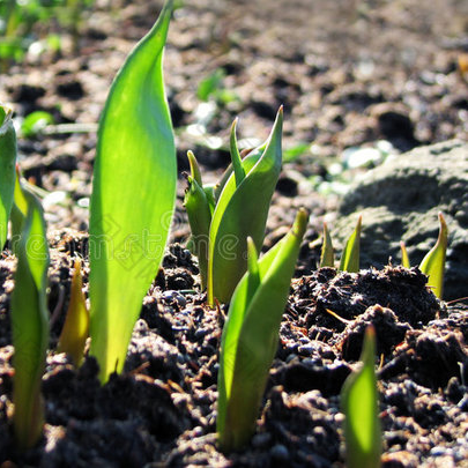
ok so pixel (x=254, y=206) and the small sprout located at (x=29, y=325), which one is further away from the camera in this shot pixel (x=254, y=206)
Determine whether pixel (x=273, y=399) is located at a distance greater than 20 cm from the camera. yes
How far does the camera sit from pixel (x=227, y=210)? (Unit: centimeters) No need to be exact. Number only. 50
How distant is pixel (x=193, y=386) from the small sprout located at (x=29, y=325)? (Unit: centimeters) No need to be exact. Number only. 9
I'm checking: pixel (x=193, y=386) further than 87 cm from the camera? no
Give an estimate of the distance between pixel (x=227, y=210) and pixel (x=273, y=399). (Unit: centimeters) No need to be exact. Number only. 10
